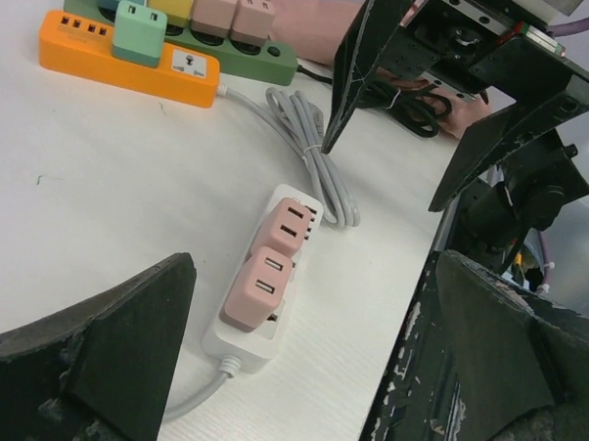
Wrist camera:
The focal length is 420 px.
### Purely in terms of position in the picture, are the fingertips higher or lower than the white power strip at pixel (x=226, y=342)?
The fingertips are higher in the picture.

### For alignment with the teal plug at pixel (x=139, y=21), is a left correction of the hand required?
Yes

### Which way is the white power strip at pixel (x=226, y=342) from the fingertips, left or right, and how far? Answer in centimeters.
Around 5.9 centimeters left.

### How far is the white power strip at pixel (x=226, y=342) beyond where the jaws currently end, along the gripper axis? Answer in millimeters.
That'd be 27 millimeters.

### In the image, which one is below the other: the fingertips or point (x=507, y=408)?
Point (x=507, y=408) appears below the fingertips in the image.

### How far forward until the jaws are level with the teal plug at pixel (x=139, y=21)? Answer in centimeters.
It's 27.1 centimeters.

